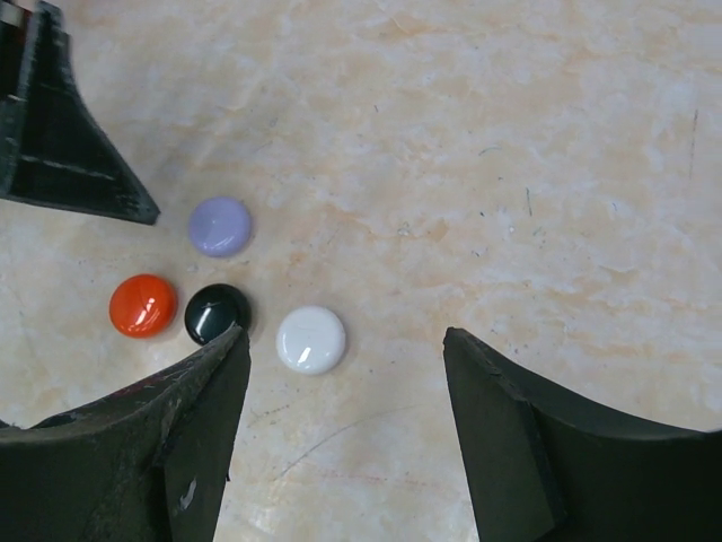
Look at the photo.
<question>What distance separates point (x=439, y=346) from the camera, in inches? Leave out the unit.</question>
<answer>12.6</answer>
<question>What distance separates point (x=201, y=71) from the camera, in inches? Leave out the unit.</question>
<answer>16.2</answer>
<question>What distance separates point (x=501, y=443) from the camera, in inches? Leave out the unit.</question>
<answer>3.7</answer>
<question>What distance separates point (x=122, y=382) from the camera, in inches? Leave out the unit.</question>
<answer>12.9</answer>
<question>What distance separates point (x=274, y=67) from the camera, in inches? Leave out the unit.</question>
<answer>16.1</answer>
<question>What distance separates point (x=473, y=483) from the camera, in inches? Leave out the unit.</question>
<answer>4.5</answer>
